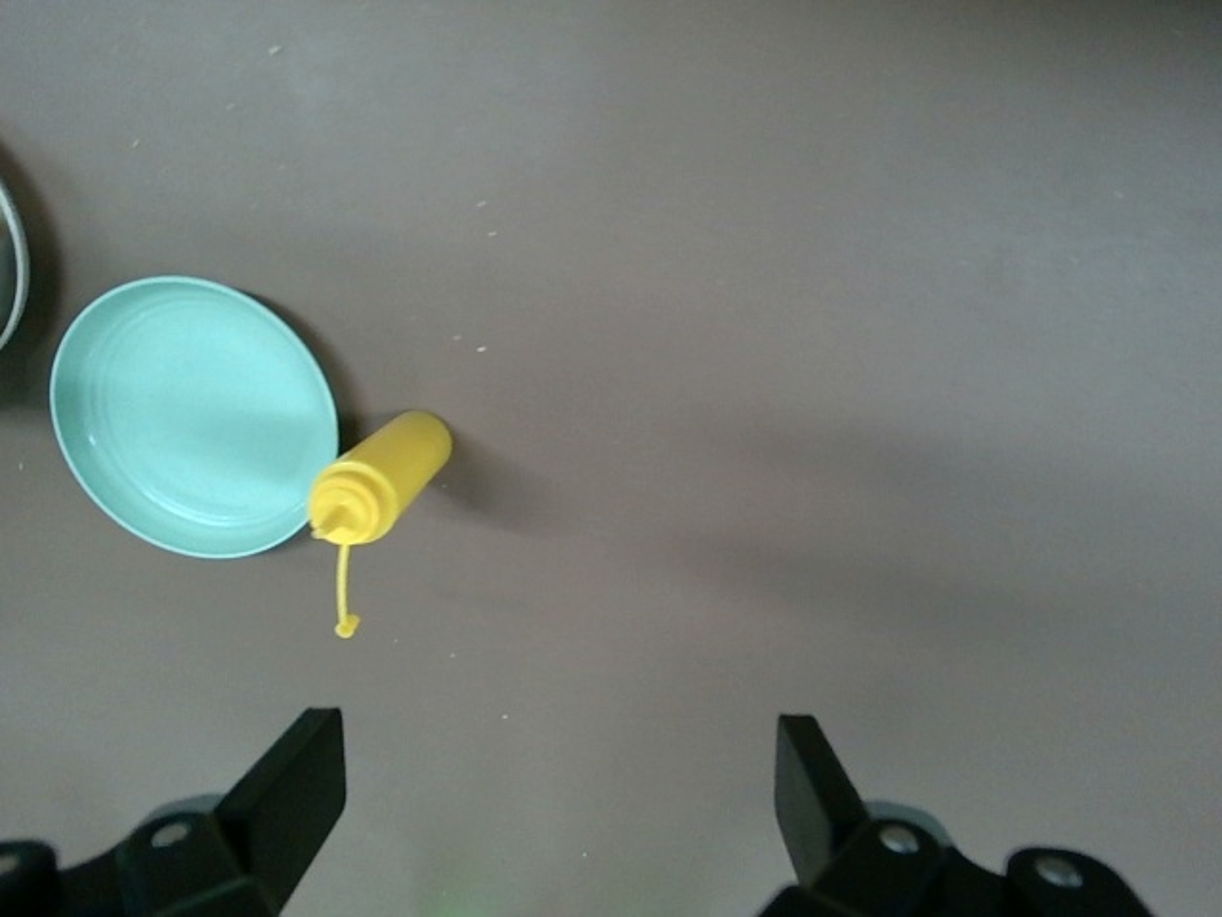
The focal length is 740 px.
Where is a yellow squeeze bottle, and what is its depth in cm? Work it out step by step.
Position in the image: (363, 491)
Opposite edges: (313, 486), (391, 528)
Apparent span = √((391 - 313)² + (528 - 486)²) = 89 px
True span ≈ 4.6 cm
Distance = focal length × true span / apparent span = 740 × 4.6 / 89 = 38.2 cm
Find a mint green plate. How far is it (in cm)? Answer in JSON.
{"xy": [193, 409], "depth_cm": 52.4}
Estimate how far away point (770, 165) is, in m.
0.47
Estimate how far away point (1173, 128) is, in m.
0.46
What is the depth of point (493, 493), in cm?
53.9
